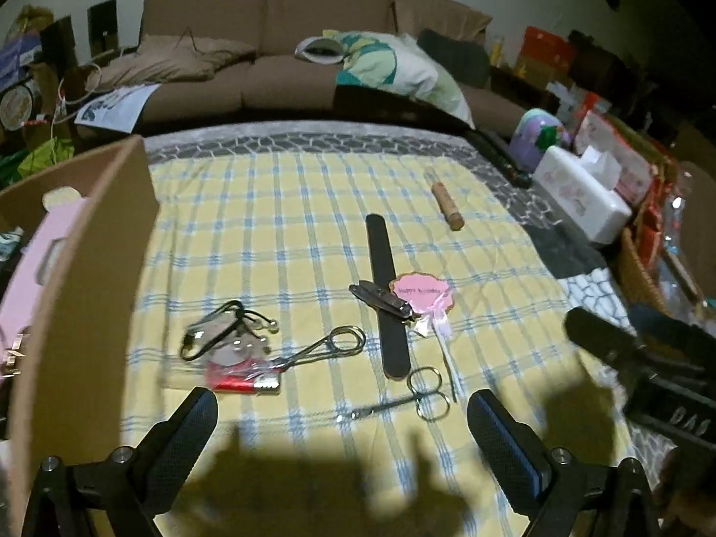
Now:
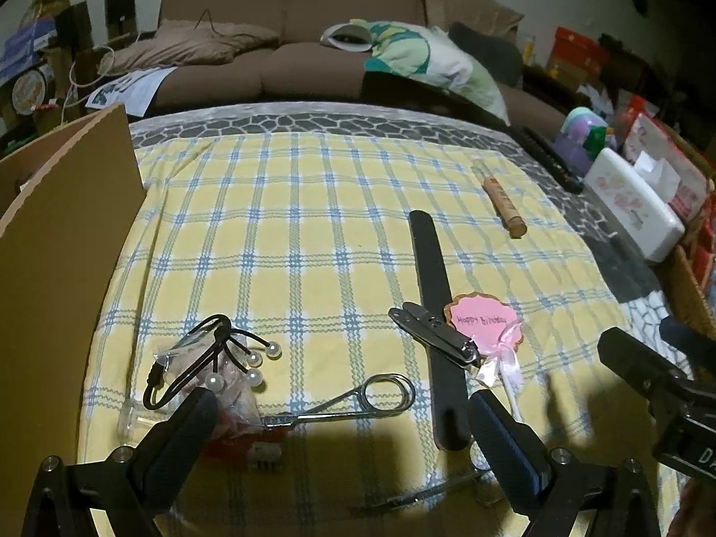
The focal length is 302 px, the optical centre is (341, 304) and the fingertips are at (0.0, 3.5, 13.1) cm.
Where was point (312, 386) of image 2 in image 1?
[297, 336]
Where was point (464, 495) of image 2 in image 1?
[409, 411]
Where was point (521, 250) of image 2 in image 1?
[460, 239]
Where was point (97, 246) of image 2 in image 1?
[125, 251]
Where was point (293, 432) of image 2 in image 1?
[286, 372]
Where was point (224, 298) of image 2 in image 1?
[232, 283]
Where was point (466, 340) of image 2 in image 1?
[403, 302]
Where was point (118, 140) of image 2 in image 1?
[140, 167]
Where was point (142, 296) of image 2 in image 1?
[169, 284]
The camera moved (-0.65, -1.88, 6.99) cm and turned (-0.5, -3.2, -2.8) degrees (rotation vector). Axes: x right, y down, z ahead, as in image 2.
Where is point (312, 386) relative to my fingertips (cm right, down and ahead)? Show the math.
Same point in image 1: (297, 336)
Lens distortion: small
Corrected for the turn = (297, 336) rotated by (0.5, 3.2, 2.8) degrees = (313, 331)
Shift in y = 331 - 386 = -55 px
Pixels from centre = 331 - 304 = 27 px
Depth = (focal length * move down - pixels from centre * move ahead) / shift = (302 * (-1.88) - 27 * 6.99) / (-55) = (-567.76 - 188.73) / (-55) = -756.49 / (-55) = 13.8 cm
Right of the camera: about -1.4 cm
Down from the camera: about 3.9 cm
Offset = (right, down, depth) - fingertips = (-1.4, 3.9, 13.8) - (0.0, 3.5, 13.1) = (-1.4, 0.4, 0.7) cm
Between the fingers? maybe
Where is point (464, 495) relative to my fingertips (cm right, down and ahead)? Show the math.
Same point in image 1: (409, 411)
Lens distortion: too large to triangulate
Depth by eye: about 11.1 cm
Right of the camera: about 5.7 cm
Down from the camera: about 8.9 cm
Offset = (right, down, depth) - fingertips = (5.7, 8.9, 11.1) - (0.0, 3.5, 13.1) = (5.7, 5.4, -2.0) cm
Between the fingers? no
